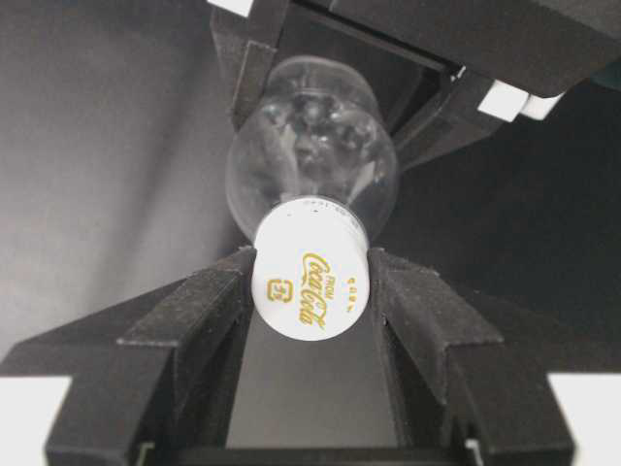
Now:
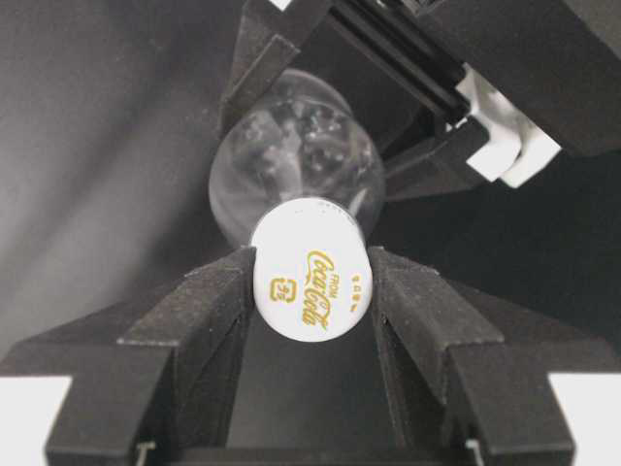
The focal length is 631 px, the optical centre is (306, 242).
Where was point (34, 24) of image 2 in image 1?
[59, 82]
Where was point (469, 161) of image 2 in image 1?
[480, 107]
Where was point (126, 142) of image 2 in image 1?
[169, 166]
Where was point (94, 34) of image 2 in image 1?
[112, 75]
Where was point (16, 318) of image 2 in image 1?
hidden
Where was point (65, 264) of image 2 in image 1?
[147, 289]
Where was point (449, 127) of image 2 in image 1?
[453, 78]
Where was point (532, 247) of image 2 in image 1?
[600, 165]
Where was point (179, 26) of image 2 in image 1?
[185, 45]
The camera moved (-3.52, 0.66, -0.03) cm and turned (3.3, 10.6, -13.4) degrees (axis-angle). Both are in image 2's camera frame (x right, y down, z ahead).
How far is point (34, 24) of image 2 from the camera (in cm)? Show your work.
Same point in image 1: (59, 82)
Lens distortion: small
With the camera's turn undone = (59, 82) rotated by (-3.3, -10.6, 13.4) degrees = (-36, 37)
Parallax in x = -36 - 34 = -70 px
Pixels from centre = -36 - 306 = -342 px
Depth = (focal length * move right - pixels from centre * move ahead) / parallax = (631 * (-3.52) - (-342) * (-0.03)) / (-70) = (-2221.12 - 10.26) / (-70) = -2231.38 / (-70) = 31.9 cm
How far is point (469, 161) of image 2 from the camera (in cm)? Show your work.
Same point in image 1: (480, 107)
Lens distortion: small
With the camera's turn undone = (480, 107) rotated by (-3.3, -10.6, 13.4) degrees = (380, 177)
Parallax in x = 380 - 469 = -89 px
Pixels from centre = 380 - 306 = 74 px
Depth = (focal length * move right - pixels from centre * move ahead) / parallax = (631 * (-3.52) - 74 * (-0.03)) / (-89) = (-2221.12 - (-2.22)) / (-89) = -2218.9 / (-89) = 24.9 cm
